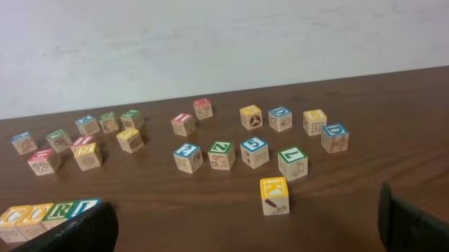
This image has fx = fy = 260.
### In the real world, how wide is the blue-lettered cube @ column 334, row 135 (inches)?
1.5 inches

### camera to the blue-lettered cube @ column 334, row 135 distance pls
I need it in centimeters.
36.7 centimeters

